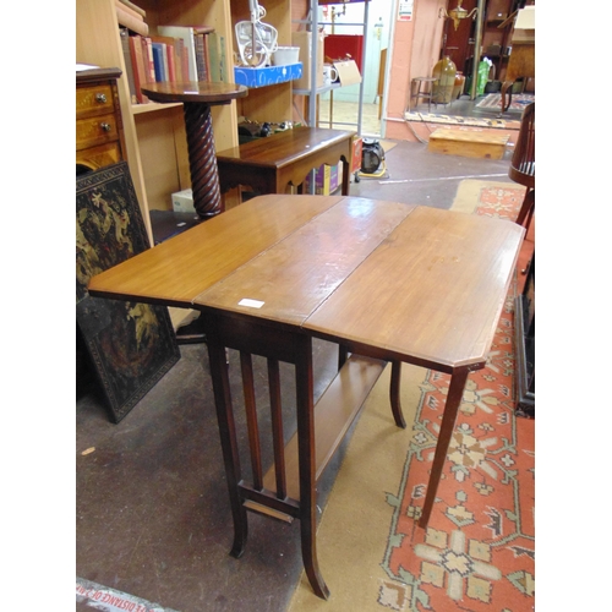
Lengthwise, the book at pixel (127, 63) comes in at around 25 centimeters.
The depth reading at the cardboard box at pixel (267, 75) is 282 centimeters.
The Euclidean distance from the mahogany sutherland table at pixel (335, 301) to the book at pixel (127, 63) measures 139 centimeters.
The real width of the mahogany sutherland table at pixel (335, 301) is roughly 74 centimeters.
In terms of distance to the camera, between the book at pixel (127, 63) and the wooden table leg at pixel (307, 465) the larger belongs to the book.
